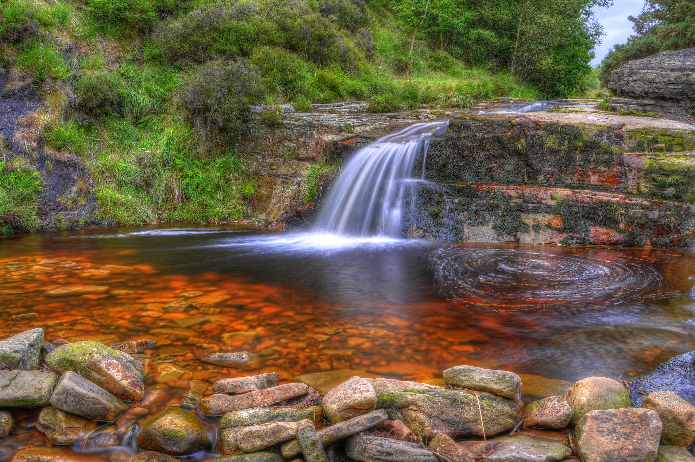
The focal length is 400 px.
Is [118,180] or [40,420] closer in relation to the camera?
[40,420]

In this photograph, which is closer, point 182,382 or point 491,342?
point 182,382

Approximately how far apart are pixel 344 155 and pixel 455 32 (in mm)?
13325

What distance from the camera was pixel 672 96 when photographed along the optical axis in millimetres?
8779

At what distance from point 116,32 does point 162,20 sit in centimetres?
124

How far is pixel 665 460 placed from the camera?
1632 mm

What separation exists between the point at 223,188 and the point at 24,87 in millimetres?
4513

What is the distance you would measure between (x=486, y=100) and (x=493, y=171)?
24.4ft

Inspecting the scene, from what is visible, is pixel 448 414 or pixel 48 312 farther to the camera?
pixel 48 312

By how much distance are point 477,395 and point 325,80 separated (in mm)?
10084

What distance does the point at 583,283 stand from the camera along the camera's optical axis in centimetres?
407

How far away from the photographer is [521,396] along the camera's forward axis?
218cm

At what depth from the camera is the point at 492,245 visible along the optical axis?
5.88 meters

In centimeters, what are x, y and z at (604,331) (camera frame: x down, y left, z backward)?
(75, -192, -298)

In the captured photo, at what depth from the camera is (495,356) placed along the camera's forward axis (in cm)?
264

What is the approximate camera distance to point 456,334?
117 inches

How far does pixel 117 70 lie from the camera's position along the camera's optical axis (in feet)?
30.6

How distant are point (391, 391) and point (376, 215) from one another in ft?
16.0

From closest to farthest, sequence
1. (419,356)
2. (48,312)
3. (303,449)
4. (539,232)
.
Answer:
(303,449)
(419,356)
(48,312)
(539,232)

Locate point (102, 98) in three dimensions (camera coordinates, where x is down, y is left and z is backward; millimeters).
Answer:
(-2862, 5299, -8456)

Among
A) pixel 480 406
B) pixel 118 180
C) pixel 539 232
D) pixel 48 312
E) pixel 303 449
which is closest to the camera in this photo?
pixel 303 449

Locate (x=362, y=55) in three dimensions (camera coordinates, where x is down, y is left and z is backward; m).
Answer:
(-5.60, -0.46, -12.75)

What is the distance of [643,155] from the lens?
609cm
